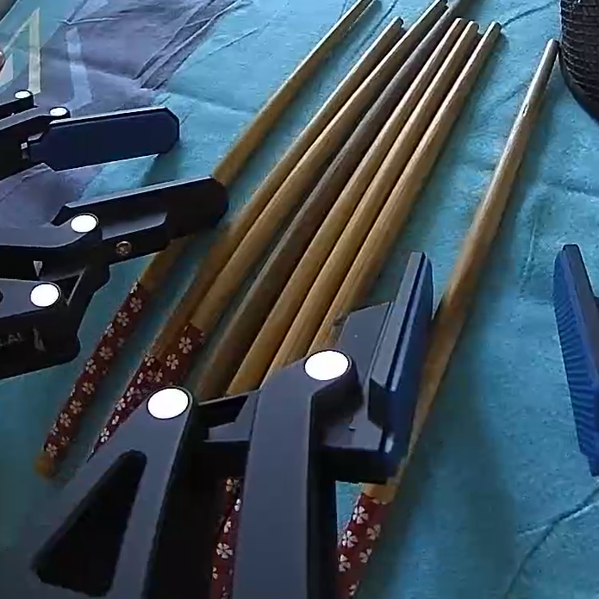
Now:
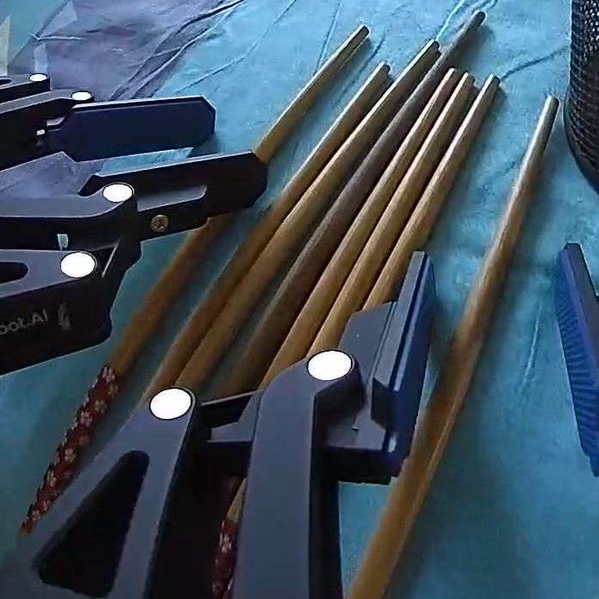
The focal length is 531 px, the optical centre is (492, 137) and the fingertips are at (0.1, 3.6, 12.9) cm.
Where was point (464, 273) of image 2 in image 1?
[471, 184]
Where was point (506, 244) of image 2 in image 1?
[510, 167]
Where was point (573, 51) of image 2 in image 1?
out of view
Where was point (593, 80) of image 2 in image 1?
[578, 17]
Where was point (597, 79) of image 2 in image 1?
[582, 16]
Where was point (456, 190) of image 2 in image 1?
[461, 118]
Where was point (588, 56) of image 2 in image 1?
out of view
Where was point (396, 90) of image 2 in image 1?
[407, 39]
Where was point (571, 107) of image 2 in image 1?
[563, 42]
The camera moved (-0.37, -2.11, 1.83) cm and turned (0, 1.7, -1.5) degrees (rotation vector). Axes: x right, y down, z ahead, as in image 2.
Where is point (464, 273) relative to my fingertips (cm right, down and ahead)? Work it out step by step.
In image 1: (471, 184)
Lens distortion: small
With the camera's turn undone = (471, 184) rotated by (0, -1.7, 1.5) degrees = (454, 183)
Parallax in y = 183 - 273 = -90 px
Pixels from centre = 183 - 137 = 46 px
Depth = (focal length * move down - pixels from centre * move ahead) / parallax = (531 * (-2.11) - 46 * 1.83) / (-90) = (-1120.41 - 84.18) / (-90) = -1204.59 / (-90) = 13.4 cm
Right of the camera = (x - centre x) * depth / focal length = (464 - 492) * 13.4 / 531 = -0.7 cm
Down from the camera = (y - centre y) * depth / focal length = (273 - 137) * 13.4 / 531 = 3.4 cm
Offset = (right, down, depth) - fingertips = (-0.7, 3.4, 13.4) - (0.1, 3.6, 12.9) = (-0.8, -0.2, 0.5) cm
Between the fingers? yes
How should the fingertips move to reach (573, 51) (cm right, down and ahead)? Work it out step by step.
In image 1: out of view, so can't triangulate
Depth: about 13.3 cm
Right of the camera = (x - centre x) * depth / focal length = (573 - 492) * 13.3 / 531 = 2.0 cm
Down from the camera = (y - centre y) * depth / focal length = (51 - 137) * 13.3 / 531 = -2.2 cm
Offset = (right, down, depth) - fingertips = (2.0, -2.2, 13.3) - (0.1, 3.6, 12.9) = (1.9, -5.8, 0.4) cm
Between the fingers? no
